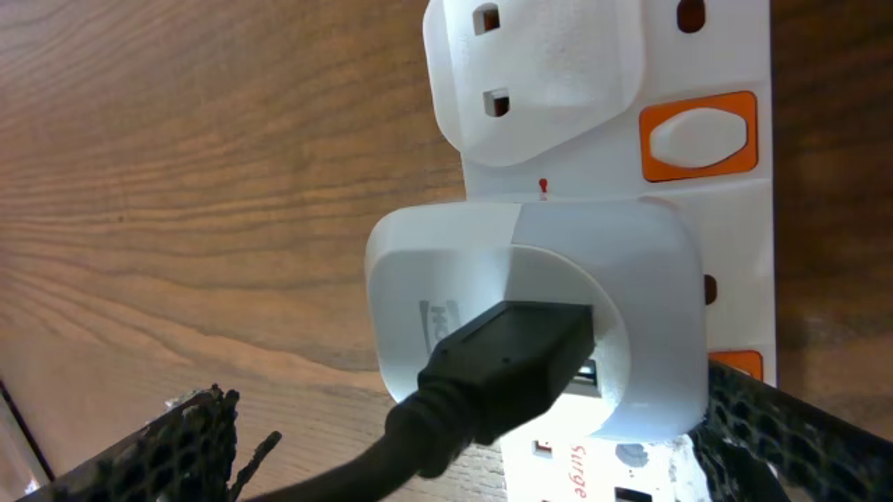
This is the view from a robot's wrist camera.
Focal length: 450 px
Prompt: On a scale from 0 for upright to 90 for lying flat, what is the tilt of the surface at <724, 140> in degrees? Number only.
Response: 71

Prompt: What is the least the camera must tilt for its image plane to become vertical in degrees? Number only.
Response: 58

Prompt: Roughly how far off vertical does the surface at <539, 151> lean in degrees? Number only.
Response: 81

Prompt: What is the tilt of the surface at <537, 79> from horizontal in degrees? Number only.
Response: 1

